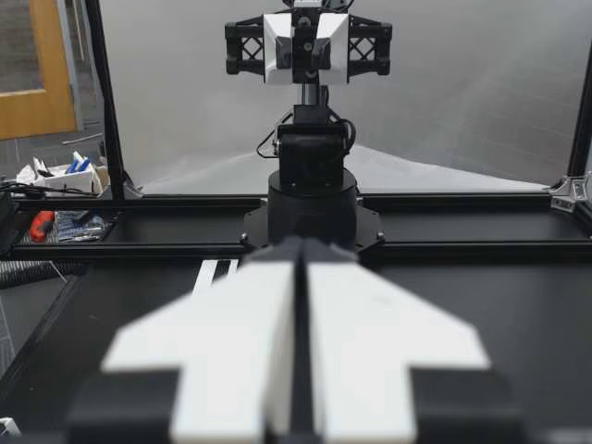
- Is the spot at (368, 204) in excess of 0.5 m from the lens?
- yes
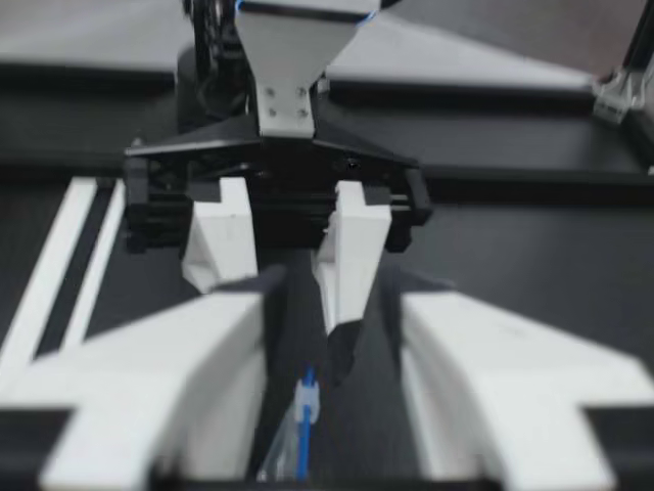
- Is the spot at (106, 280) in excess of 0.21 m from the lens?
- yes
